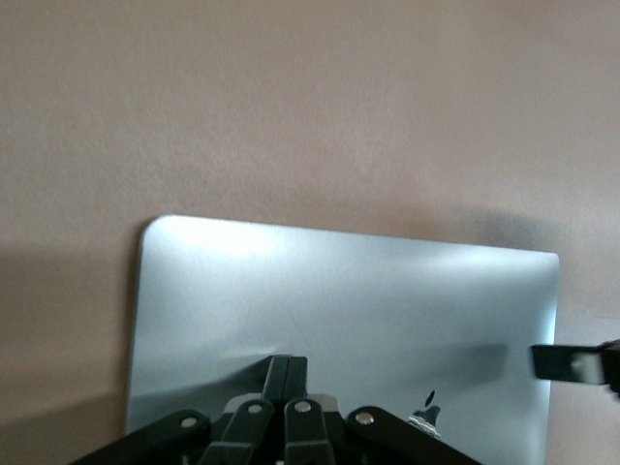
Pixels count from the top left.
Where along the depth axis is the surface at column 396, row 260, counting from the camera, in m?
It's 0.199 m away.
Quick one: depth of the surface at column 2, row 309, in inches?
4.5 in from the camera.
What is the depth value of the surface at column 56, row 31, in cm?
Estimated at 11.9 cm.
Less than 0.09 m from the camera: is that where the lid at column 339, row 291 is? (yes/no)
No.
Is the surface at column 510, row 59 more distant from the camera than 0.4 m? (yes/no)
No.
